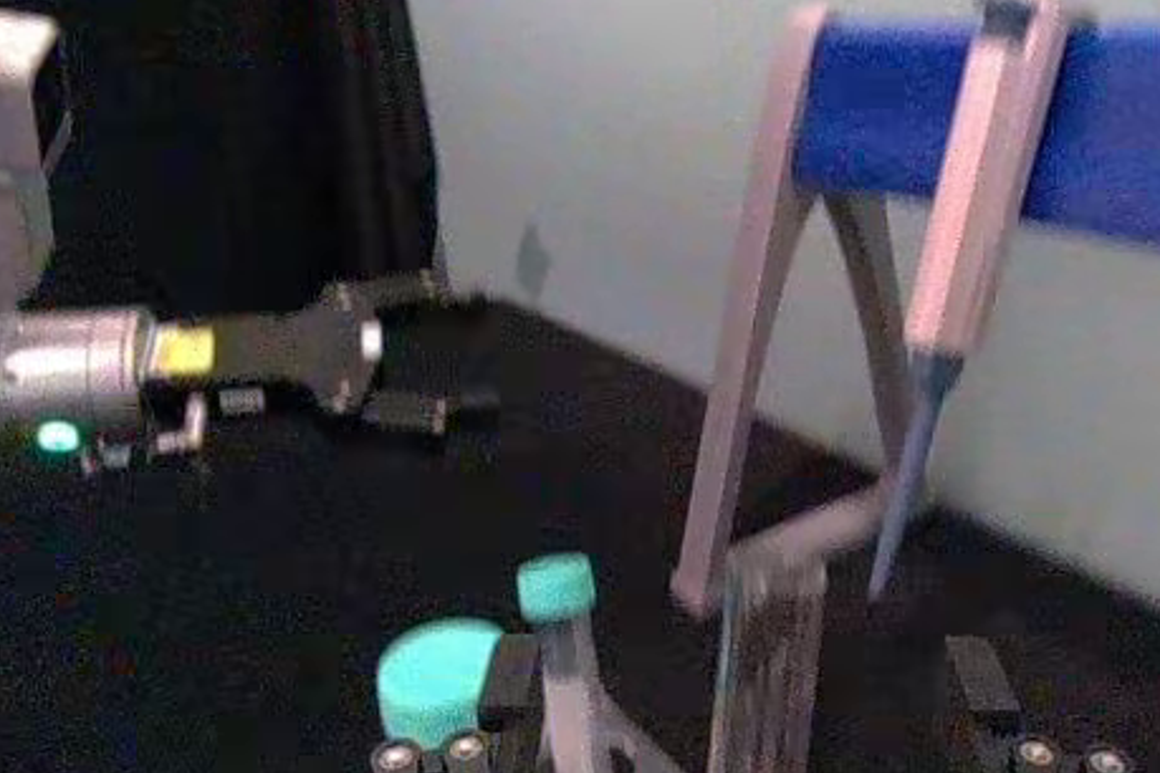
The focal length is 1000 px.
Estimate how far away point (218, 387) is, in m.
0.423
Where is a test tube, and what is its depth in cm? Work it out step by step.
Position in the image: (767, 673)
Edge pixels: (716, 706), (809, 715)
Span in the image = √((809 - 716)² + (715 - 706)²) = 93 px
True span ≈ 1.7 cm
Distance from the camera = focal length · true span / span in the image = 1000 · 1.7 / 93 = 18.3 cm
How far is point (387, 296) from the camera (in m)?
0.482
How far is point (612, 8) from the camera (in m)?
0.730
